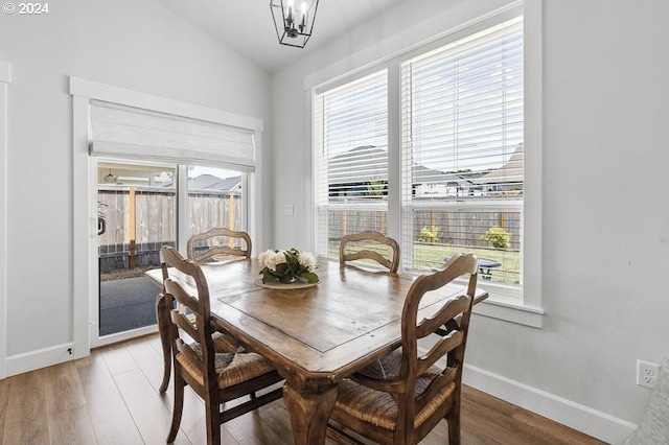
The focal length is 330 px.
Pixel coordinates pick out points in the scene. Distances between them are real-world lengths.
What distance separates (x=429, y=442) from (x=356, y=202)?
1.88 metres

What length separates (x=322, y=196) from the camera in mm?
3316

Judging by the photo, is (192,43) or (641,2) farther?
(192,43)

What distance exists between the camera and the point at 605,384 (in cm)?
167

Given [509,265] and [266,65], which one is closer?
[509,265]

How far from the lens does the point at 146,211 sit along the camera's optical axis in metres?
3.12

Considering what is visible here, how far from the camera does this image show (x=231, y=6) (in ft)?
9.45

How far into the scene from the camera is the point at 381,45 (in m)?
2.64

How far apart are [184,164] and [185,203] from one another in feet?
1.25

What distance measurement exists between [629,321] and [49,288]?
146 inches

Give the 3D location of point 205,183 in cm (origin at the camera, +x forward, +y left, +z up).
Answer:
(344, 135, 41)

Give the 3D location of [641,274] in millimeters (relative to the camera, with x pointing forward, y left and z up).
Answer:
(1567, -1463, -247)

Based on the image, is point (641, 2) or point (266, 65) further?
point (266, 65)

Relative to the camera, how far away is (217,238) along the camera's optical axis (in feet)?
11.8

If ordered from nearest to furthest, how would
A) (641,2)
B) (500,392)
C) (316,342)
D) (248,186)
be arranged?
(316,342), (641,2), (500,392), (248,186)

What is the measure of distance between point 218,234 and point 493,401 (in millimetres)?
2176

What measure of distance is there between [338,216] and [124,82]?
2.18 m

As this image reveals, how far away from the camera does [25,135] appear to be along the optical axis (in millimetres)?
2377

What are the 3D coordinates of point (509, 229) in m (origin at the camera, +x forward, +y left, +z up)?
(2.05, -1.09, -0.04)

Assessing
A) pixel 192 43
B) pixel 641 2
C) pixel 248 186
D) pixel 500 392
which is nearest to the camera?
pixel 641 2

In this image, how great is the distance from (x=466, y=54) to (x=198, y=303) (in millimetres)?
2211

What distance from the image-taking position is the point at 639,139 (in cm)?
156

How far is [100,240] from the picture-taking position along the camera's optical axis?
2.86 metres
